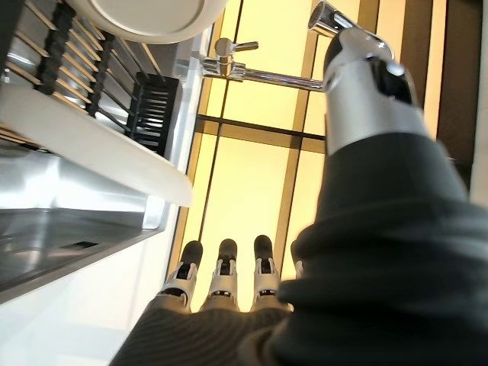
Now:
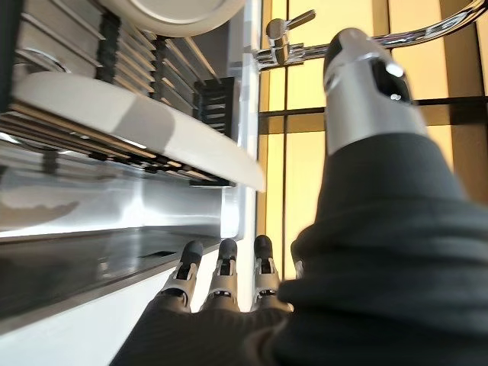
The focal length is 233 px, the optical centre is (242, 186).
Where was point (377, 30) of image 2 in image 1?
[304, 71]
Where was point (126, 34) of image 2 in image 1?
[75, 21]
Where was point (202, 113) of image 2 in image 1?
[141, 105]
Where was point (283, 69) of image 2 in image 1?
[224, 81]
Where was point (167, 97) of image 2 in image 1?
[107, 87]
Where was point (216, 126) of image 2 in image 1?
[154, 120]
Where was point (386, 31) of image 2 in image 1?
[310, 74]
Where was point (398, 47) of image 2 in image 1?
[314, 90]
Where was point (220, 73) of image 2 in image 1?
[165, 72]
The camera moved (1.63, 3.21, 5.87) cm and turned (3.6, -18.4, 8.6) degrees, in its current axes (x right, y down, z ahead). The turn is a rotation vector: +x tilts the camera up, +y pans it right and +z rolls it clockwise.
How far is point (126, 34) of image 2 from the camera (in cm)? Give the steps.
In image 1: (75, 21)
Lens distortion: small
Without the rotation = (75, 21) rotated by (-3.6, 18.4, -8.6) degrees = (157, 82)
Disparity in y = 82 - 34 = 48 px
Pixels from centre = 82 - 186 = -104 px
Depth = (focal length * move down - pixels from centre * move ahead) / disparity = (233 * 3.21 - (-104) * 5.87) / 48 = (747.93 - (-610.48)) / 48 = 1358.41 / 48 = 28.3 cm
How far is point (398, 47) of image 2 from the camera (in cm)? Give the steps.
In image 1: (314, 90)
Lens distortion: small
Without the rotation = (314, 90) rotated by (-3.6, 18.4, -8.6) degrees = (387, 76)
Disparity in y = 76 - 47 = 29 px
Pixels from centre = 76 - 186 = -110 px
Depth = (focal length * move down - pixels from centre * move ahead) / disparity = (233 * 3.21 - (-110) * 5.87) / 29 = (747.93 - (-645.7)) / 29 = 1393.63 / 29 = 48.1 cm
